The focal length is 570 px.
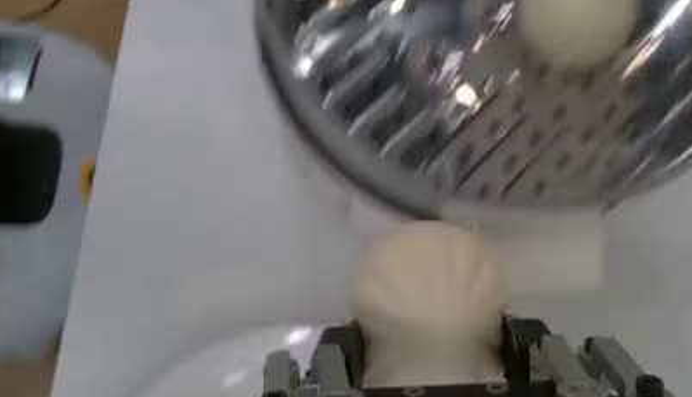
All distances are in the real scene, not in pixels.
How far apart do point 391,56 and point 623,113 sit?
0.513ft

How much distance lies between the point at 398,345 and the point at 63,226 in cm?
87.4

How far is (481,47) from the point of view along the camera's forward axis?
36.4 cm

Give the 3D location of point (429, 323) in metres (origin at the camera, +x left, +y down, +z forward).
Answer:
(-0.033, 0.049, 0.223)

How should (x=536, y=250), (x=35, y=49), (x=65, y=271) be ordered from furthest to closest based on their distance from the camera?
(x=35, y=49) → (x=65, y=271) → (x=536, y=250)

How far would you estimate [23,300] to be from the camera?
36.74 inches

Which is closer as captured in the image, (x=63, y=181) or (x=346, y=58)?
(x=346, y=58)

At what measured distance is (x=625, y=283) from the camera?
1.612 feet

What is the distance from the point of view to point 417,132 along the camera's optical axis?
0.35 meters

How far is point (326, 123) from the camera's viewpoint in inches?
12.82

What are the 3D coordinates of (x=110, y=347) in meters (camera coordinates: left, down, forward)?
(0.177, 0.113, 0.450)

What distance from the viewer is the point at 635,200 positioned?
20.13 inches

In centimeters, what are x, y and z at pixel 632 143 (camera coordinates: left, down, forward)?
(-17.3, -3.4, 32.8)

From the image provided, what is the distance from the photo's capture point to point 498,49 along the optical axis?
364 millimetres

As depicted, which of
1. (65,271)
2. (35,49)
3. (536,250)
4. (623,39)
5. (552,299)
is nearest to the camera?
(536,250)

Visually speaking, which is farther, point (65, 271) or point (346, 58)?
point (65, 271)

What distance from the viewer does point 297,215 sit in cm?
48.6

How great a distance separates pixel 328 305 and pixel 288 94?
0.664 feet

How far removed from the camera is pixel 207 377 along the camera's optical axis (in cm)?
43.0

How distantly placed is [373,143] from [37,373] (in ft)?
3.38

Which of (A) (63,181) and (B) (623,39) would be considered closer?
(B) (623,39)

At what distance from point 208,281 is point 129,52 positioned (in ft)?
0.69

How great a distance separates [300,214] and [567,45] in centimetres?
25.0
